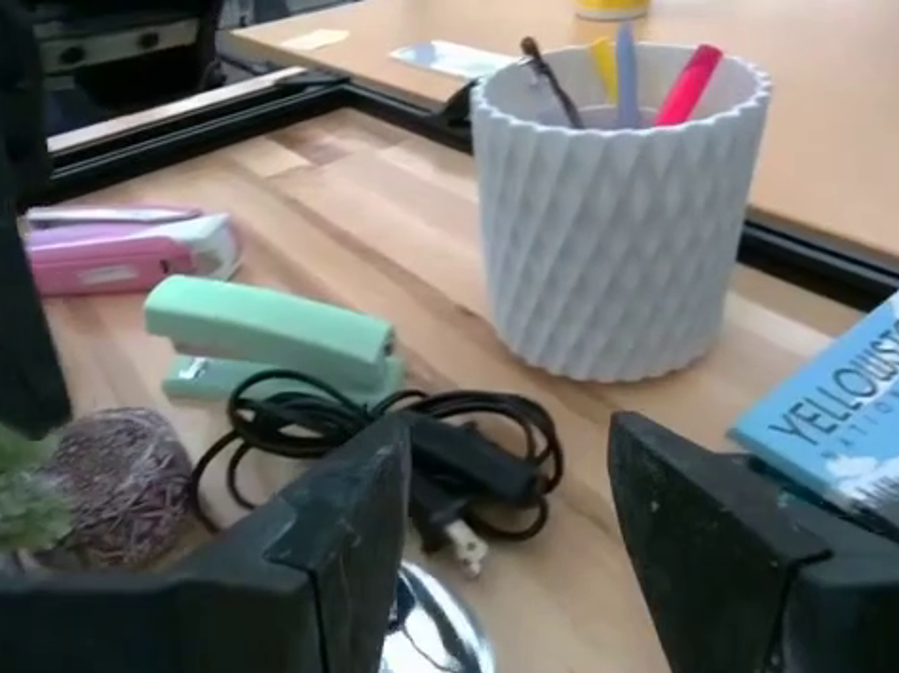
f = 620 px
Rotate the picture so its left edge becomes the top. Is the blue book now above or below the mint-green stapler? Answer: below
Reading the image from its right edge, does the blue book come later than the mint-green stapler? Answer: no
